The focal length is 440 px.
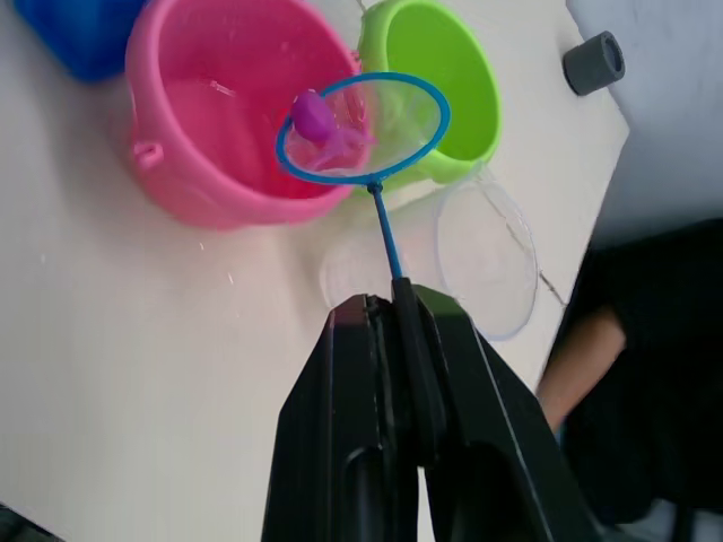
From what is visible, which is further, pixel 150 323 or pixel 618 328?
pixel 618 328

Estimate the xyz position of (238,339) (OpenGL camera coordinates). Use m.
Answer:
(-0.069, -0.040, -0.251)

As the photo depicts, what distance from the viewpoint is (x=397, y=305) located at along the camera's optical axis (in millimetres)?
80

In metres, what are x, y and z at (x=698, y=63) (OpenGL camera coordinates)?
(0.468, 0.282, -0.605)

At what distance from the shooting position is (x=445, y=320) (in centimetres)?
7.3

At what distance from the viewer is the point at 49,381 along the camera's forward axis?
19.6 cm

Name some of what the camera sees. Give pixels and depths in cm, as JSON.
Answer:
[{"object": "tiny pink plastic fish", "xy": [311, 116], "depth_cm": 18.2}]

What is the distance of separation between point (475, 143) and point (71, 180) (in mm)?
238

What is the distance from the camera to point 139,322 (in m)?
0.22

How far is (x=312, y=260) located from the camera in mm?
288

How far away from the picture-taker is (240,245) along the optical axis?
260 millimetres

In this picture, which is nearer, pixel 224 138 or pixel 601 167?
pixel 224 138

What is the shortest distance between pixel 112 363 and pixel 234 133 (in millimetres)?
139

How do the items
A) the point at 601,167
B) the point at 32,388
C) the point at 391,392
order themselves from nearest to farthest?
the point at 391,392, the point at 32,388, the point at 601,167

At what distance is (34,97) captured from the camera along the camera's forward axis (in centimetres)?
20.9

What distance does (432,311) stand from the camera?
76 millimetres

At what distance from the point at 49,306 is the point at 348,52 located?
0.622 feet

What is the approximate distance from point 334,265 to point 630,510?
0.87 meters
